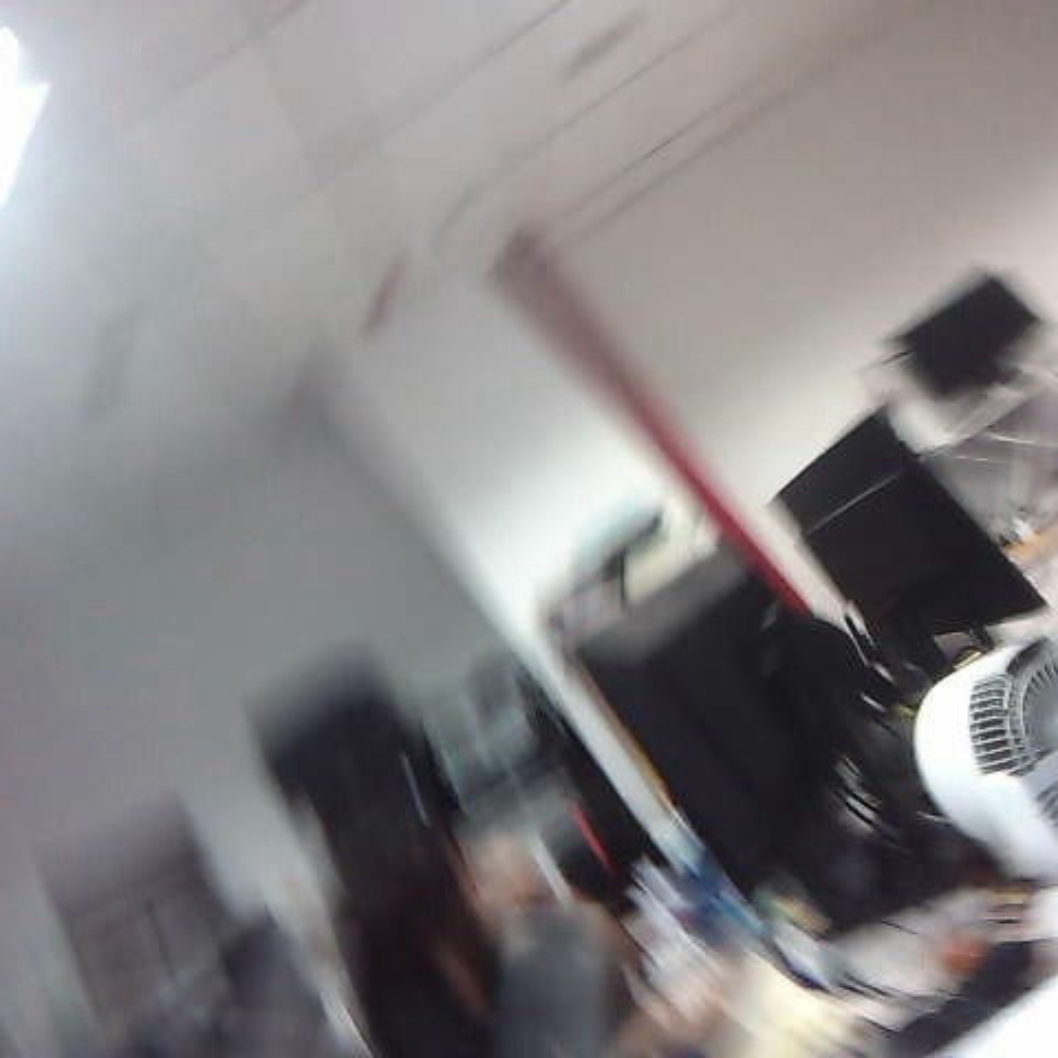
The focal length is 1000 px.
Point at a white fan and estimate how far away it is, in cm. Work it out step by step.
Pixel: (1028, 737)
Edge pixels: (1039, 642), (1047, 880)
Span in the image = √((1047 - 1039)² + (880 - 642)²) = 238 px
Actual span ≈ 22.8 cm
Depth = focal length × actual span / span in the image = 1000 × 22.8 / 238 = 95.8 cm
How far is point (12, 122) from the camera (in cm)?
158.8
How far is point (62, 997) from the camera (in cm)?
275.9
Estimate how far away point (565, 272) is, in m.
3.269
